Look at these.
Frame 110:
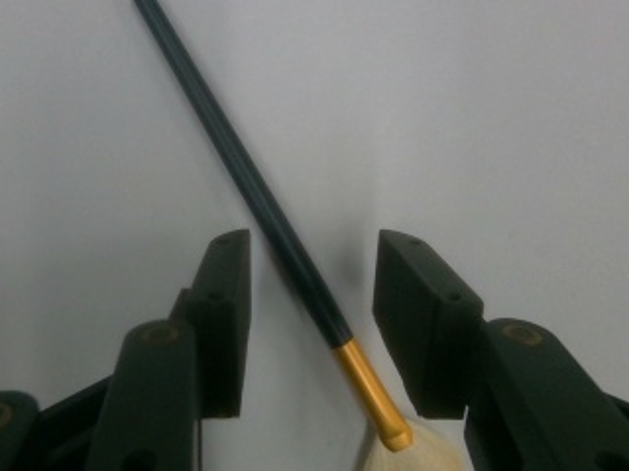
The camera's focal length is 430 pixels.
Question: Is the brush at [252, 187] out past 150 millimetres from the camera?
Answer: no

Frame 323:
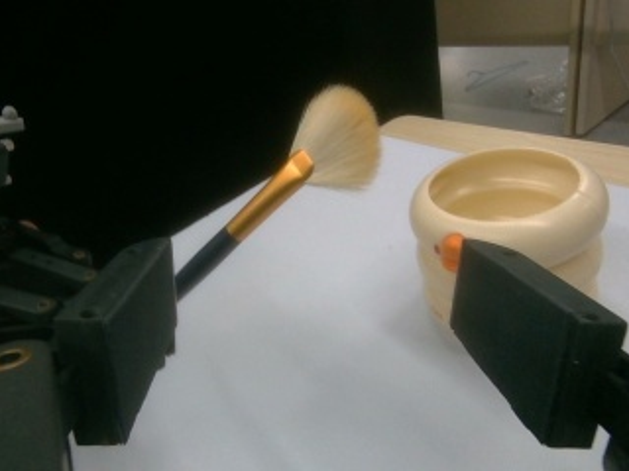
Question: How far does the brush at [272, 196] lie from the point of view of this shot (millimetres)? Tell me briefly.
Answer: Maybe 124 millimetres.

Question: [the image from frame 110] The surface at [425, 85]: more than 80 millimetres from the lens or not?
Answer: yes

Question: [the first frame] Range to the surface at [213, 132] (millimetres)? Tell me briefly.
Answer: It's about 110 millimetres away.

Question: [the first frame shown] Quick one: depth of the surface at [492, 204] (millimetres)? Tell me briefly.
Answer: Its depth is about 126 millimetres.

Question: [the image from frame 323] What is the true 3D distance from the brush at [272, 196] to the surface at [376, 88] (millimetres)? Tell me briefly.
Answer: Around 1304 millimetres.

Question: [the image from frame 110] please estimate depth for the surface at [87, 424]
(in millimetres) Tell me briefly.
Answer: Around 61 millimetres.

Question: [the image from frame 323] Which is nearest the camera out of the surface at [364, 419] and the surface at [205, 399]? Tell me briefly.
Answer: The surface at [364, 419] is the nearer one.

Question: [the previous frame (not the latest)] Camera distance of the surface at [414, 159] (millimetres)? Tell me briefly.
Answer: I'd estimate 121 millimetres.

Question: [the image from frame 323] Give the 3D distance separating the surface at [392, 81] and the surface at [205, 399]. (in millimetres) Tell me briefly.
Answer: About 1258 millimetres.

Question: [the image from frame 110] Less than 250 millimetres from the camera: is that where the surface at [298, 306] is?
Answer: yes

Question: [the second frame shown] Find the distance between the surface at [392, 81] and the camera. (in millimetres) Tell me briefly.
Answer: Its depth is about 1362 millimetres.

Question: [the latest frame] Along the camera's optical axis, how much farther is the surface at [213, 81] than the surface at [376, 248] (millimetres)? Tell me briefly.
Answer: 605 millimetres.

